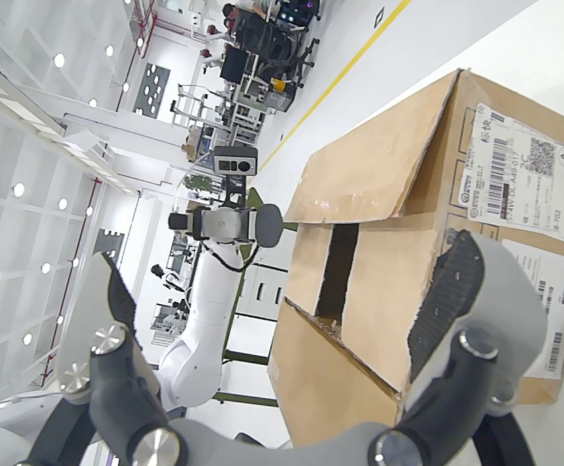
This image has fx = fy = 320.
* **nearest pick (the spot at pixel (x=132, y=258), the spot at pixel (x=17, y=448)):** The spot at pixel (x=17, y=448)
* **closest between the spot at pixel (x=115, y=141) and the spot at pixel (x=309, y=56):** The spot at pixel (x=309, y=56)
* **the spot at pixel (x=277, y=72) camera range:** 4.3 metres
* **the spot at pixel (x=196, y=339) distance from lens:** 0.6 metres
* **direct distance the spot at pixel (x=115, y=141)–the spot at pixel (x=309, y=56):** 3.9 metres
